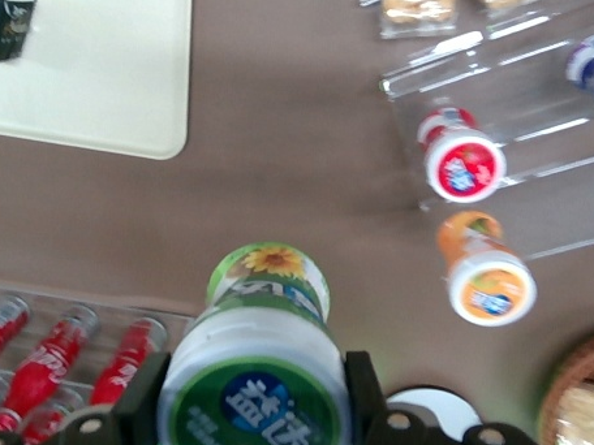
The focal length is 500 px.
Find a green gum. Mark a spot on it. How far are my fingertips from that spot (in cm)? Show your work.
Where the fingertips would meet: at (262, 371), depth ≈ 15.5 cm
Green gum: at (257, 393), depth ≈ 12.9 cm
Forward = object depth − fingertip depth = 12.9 − 15.5 = -2.6 cm
Right of the fingertips ≈ 0.0 cm
Down from the fingertips ≈ -0.3 cm
Straight-line distance = √(forward² + right² + down²) = √((-2.6)² + 0.0² + (-0.3)²) = 2.6 cm
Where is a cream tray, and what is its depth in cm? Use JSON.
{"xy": [93, 42], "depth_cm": 53.1}
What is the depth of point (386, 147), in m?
0.549
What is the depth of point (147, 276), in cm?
65.6
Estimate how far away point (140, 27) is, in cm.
52.0
